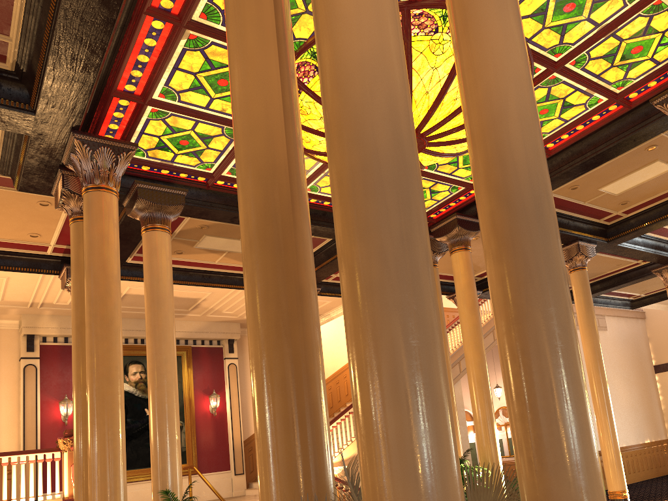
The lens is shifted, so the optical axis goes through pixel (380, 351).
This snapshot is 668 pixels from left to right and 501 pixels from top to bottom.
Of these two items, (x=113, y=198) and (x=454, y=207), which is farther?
(x=454, y=207)

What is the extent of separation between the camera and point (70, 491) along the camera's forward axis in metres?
9.99

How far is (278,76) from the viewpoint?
284cm

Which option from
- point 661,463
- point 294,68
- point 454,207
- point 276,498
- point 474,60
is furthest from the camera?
point 661,463

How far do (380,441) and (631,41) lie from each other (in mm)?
6188

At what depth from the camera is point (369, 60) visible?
6.83 feet

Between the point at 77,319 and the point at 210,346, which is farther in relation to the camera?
the point at 210,346

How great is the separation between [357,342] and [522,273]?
0.91 metres

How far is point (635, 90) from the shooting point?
22.7 feet

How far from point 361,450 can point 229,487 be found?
14.4 m

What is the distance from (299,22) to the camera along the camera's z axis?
527 cm

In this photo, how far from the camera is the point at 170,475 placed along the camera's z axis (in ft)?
22.1

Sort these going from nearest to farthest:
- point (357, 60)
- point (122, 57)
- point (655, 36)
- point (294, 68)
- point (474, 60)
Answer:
1. point (357, 60)
2. point (474, 60)
3. point (294, 68)
4. point (122, 57)
5. point (655, 36)

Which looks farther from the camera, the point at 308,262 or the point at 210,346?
the point at 210,346

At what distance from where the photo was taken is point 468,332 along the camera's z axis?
9270 millimetres

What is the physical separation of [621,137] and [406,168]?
267 inches

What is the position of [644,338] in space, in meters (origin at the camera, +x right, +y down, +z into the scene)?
(10.91, -0.55, 23.32)

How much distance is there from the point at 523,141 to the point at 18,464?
550 inches

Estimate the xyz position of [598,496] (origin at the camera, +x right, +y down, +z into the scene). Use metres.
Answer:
(0.90, 0.59, 2.31)

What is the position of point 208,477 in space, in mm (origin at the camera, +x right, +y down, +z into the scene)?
(-4487, 3346, 15105)

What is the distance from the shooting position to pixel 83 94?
5.44 m

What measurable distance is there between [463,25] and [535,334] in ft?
5.14

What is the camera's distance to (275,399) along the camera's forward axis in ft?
8.30
